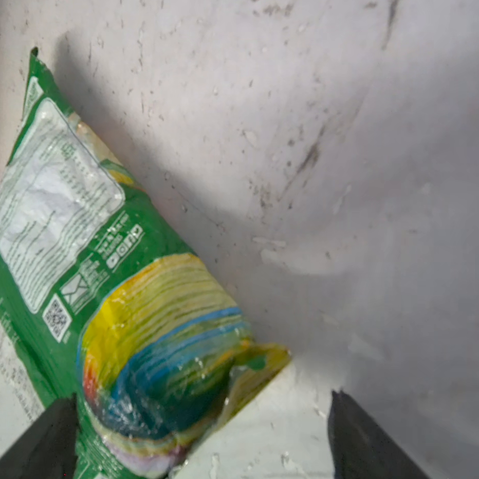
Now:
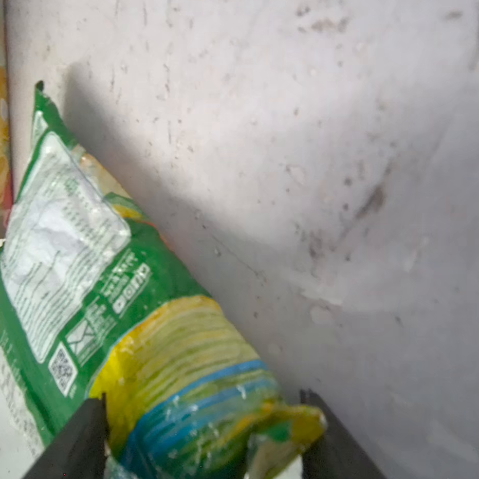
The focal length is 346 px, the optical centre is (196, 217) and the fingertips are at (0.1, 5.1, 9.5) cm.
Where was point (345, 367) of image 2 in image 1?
[287, 297]
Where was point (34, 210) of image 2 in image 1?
[29, 172]
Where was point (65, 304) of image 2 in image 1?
[59, 259]
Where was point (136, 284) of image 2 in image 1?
[129, 243]
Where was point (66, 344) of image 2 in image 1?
[60, 295]
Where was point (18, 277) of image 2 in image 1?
[11, 235]
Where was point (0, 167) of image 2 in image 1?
out of view
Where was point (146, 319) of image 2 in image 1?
[138, 273]
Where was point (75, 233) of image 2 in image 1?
[71, 195]
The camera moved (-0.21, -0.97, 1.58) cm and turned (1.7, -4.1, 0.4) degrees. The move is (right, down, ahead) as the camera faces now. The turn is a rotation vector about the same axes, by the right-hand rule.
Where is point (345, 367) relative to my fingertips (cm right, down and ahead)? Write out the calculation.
Match in image 1: (287, 297)
Lens distortion: small
Corrected for the turn = (287, 297) rotated by (-1.7, 4.1, -0.4) degrees = (315, 309)
Parallax in y = 309 - 367 = -58 px
Pixels from centre = 309 - 217 = 92 px
Depth = (focal length * move down - pixels from centre * move ahead) / parallax = (346 * (-0.97) - 92 * 1.58) / (-58) = (-335.62 - 145.36) / (-58) = -480.98 / (-58) = 8.3 cm
Right of the camera ≈ 3.6 cm
Down from the camera ≈ 3.3 cm
From the fingertips = (right, down, depth) - fingertips = (3.6, 3.3, 8.3) - (0.1, 5.1, 9.5) = (3.5, -1.8, -1.2) cm
Would the fingertips close on that exact spot? no
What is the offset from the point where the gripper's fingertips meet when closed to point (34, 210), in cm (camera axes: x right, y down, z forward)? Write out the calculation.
Match in image 1: (29, 172)
Lens distortion: small, but non-square pixels can throw off triangulation
Depth ≈ 11.8 cm
Right of the camera = (x - centre x) * depth / focal length = (34 - 196) * 11.8 / 346 = -5.5 cm
Down from the camera = (y - centre y) * depth / focal length = (210 - 217) * 11.8 / 346 = -0.2 cm
From the fingertips = (right, down, depth) - fingertips = (-5.5, -0.2, 11.8) - (0.1, 5.1, 9.5) = (-5.6, -5.3, 2.3) cm
Would the fingertips close on that exact spot? no
